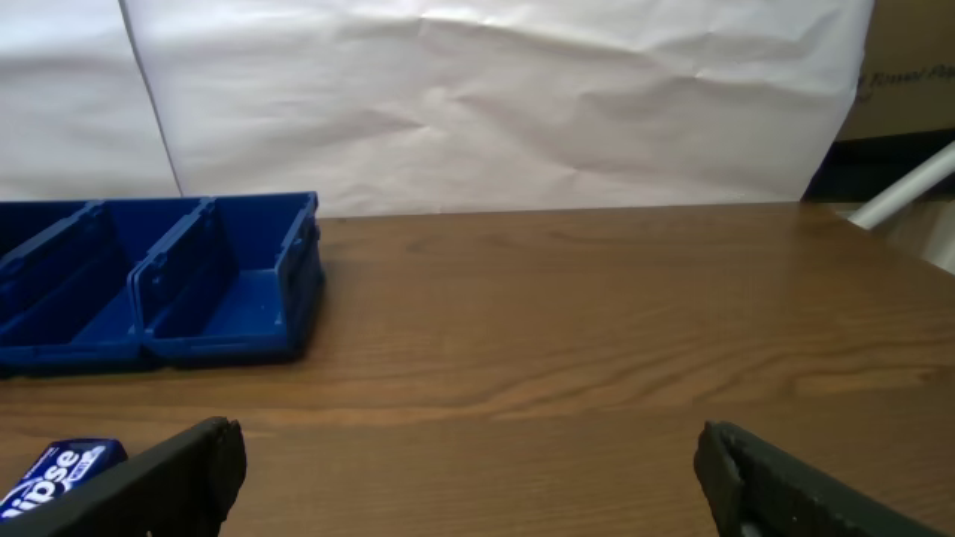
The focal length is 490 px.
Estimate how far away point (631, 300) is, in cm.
45.1
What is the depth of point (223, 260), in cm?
45.2
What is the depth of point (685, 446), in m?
0.304
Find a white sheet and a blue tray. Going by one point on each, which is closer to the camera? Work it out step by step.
White sheet: at (493, 90), depth ≈ 53.2 cm
Blue tray: at (164, 284), depth ≈ 35.1 cm
Compare the depths: 35.1 < 53.2
Closer to the camera: blue tray
